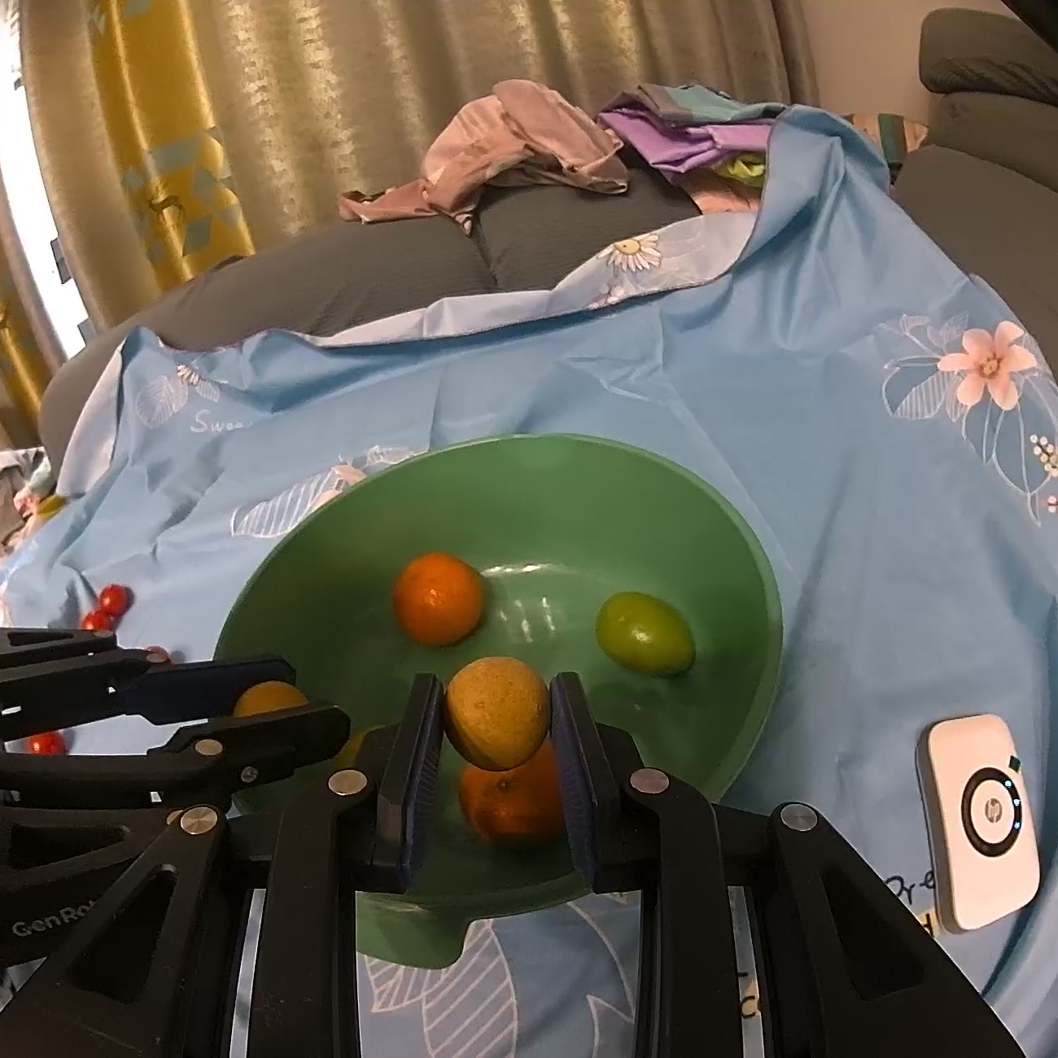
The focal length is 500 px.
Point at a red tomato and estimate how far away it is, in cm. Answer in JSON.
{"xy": [116, 596], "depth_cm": 33.1}
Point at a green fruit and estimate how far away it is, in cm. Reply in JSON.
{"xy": [641, 630], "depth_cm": 20.1}
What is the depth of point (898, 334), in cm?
34.9
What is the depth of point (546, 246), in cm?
50.0
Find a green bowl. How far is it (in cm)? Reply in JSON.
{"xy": [564, 523], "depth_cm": 24.4}
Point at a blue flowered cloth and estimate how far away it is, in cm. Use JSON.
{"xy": [804, 351], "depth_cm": 42.1}
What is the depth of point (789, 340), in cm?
43.1
